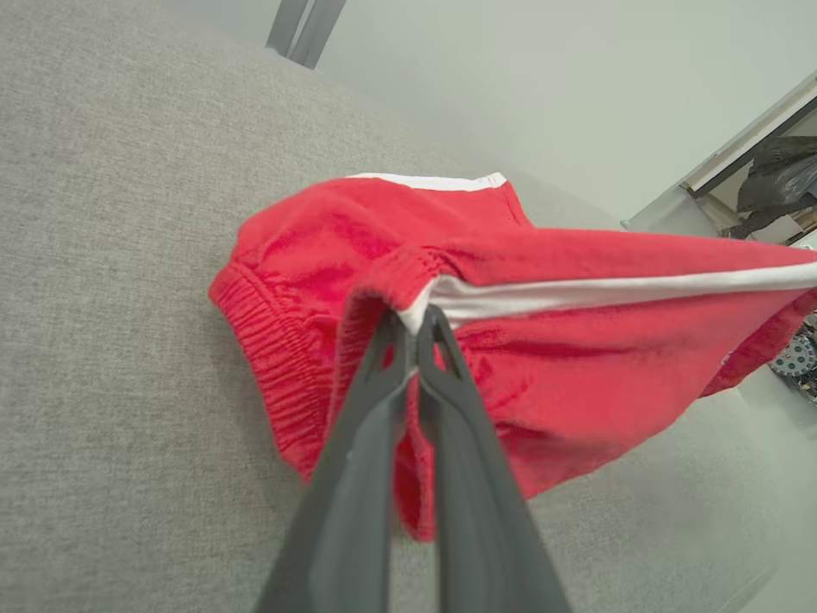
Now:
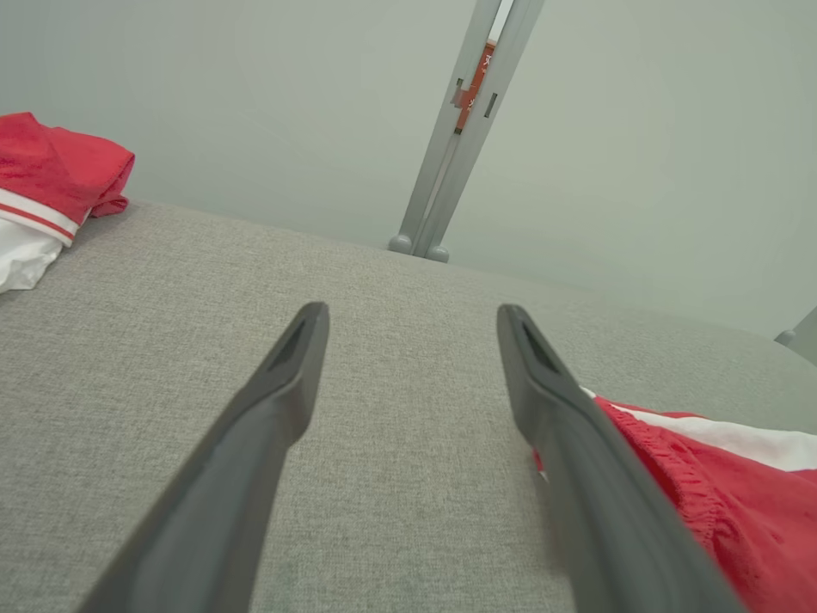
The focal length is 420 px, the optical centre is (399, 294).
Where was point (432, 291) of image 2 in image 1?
[277, 80]
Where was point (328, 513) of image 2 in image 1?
[95, 245]
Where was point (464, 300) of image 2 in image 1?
[314, 98]
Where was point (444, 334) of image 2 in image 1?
[280, 119]
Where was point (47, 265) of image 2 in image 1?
out of view
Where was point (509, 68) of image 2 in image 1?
out of view
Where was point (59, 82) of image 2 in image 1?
out of view
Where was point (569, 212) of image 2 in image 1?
[454, 60]
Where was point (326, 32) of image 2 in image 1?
out of view
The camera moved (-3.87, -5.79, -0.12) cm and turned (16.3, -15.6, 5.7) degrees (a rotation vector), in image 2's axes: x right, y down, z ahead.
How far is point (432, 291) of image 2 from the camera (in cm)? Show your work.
Match in image 1: (277, 80)
Lens distortion: small
Corrected for the turn = (277, 80) rotated by (-16.3, 15.6, -5.7) degrees = (388, 226)
Disparity in y = 226 − 291 = -65 px
Pixels from centre = 226 − 294 = -68 px
Depth = (focal length × move down − pixels from centre × move ahead) / disparity = (420 × (-5.79) − (-68) × (-0.12)) / (-65) = (-2431.8 − 8.16) / (-65) = -2439.96 / (-65) = 37.5 cm
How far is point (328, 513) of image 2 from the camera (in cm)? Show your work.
Match in image 1: (95, 245)
Lens distortion: small
Corrected for the turn = (95, 245) rotated by (-16.3, 15.6, -5.7) degrees = (243, 386)
Disparity in y = 386 − 513 = -127 px
Pixels from centre = 386 − 294 = 92 px
Depth = (focal length × move down − pixels from centre × move ahead) / disparity = (420 × (-5.79) − 92 × (-0.12)) / (-127) = (-2431.8 − (-11.04)) / (-127) = -2420.76 / (-127) = 19.1 cm
